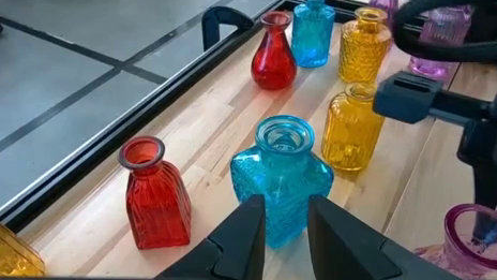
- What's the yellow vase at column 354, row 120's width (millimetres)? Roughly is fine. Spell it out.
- Fifty-nine millimetres.
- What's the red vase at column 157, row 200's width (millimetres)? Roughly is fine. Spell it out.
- Fifty millimetres.
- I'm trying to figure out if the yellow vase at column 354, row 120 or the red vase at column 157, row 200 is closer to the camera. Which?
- The red vase.
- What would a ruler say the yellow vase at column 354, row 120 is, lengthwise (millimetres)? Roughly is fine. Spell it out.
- One hundred millimetres.
